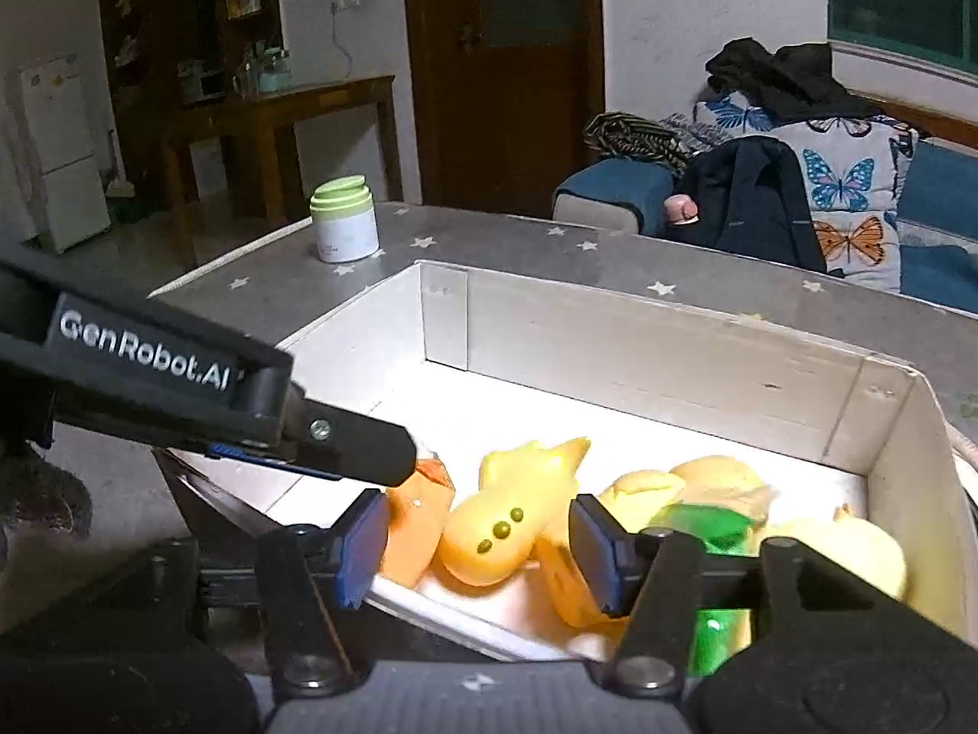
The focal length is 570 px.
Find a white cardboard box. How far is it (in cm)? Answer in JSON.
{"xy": [630, 342], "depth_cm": 28.5}
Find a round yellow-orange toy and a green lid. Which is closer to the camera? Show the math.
Round yellow-orange toy: at (711, 477), depth ≈ 19.7 cm
Green lid: at (343, 200), depth ≈ 51.9 cm
Compare the depths: 19.7 < 51.9
Closer to the camera: round yellow-orange toy
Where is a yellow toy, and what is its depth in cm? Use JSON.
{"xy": [508, 523], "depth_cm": 19.6}
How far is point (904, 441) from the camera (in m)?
0.209
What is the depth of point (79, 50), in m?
3.057
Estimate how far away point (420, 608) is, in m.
0.134
